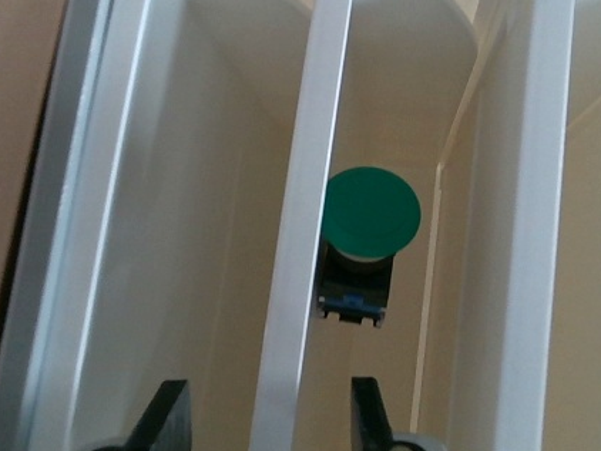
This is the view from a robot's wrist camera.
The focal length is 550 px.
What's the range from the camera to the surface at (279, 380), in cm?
It's 15.5 cm away.
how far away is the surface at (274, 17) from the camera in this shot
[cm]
22.3 cm.
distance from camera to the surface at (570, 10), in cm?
Estimated at 16.1 cm.
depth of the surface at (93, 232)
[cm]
17.0 cm.
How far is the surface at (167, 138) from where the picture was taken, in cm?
Looks like 21.1 cm.
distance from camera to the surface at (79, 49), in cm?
The camera is 17.4 cm from the surface at (79, 49).
